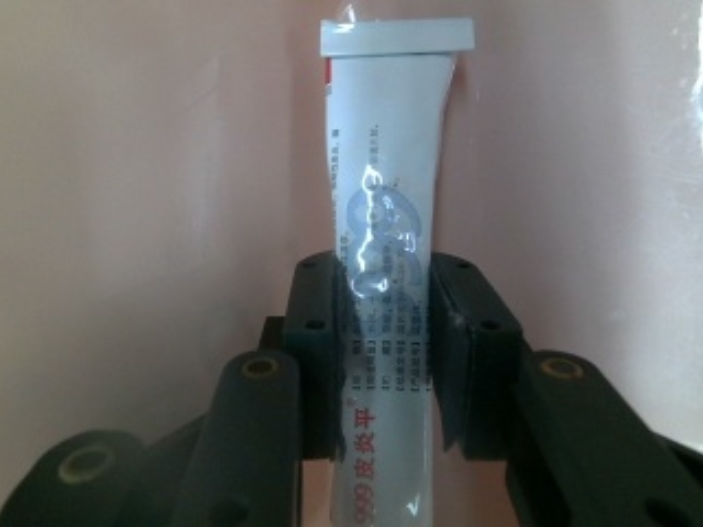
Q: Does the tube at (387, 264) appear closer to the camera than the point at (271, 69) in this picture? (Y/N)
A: Y
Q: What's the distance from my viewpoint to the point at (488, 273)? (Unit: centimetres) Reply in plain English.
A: The point at (488, 273) lies at roughly 14.1 cm from the camera.
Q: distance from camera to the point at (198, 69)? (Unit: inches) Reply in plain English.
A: The depth of the point at (198, 69) is 5.9 in.
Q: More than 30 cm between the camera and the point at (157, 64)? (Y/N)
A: N
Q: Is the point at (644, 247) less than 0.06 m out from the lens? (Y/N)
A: N
